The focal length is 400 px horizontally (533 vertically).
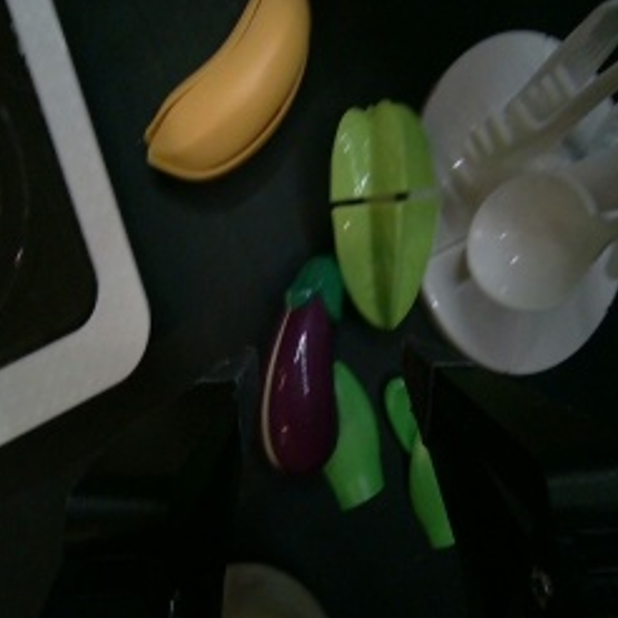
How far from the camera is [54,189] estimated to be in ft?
0.512

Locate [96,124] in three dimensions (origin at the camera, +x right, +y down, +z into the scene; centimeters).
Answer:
(-9.9, -6.5, 18.3)

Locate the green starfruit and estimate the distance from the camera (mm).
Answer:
(388,207), 168 mm

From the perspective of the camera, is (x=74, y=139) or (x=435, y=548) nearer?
(x=74, y=139)

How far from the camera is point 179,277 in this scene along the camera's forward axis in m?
0.192

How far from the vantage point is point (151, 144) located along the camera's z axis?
0.564 ft

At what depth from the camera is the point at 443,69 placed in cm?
21.8

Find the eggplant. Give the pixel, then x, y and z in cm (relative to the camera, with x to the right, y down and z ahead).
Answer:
[300,385], at (-0.4, 2.5, 17.3)

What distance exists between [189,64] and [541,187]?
0.542ft

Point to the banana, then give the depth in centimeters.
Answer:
(229, 89), 16.8 centimeters

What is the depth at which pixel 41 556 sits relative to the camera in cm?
18.0

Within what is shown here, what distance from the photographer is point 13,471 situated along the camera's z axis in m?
0.177

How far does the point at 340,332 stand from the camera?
20.7 centimetres

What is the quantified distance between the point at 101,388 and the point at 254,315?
0.073m

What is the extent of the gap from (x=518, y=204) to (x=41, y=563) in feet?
0.814

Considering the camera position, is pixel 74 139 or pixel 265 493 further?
pixel 265 493

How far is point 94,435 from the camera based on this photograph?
0.184 metres

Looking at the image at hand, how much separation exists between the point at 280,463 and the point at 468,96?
0.557ft

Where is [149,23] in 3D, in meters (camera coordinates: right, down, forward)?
(-0.076, -0.102, 0.187)
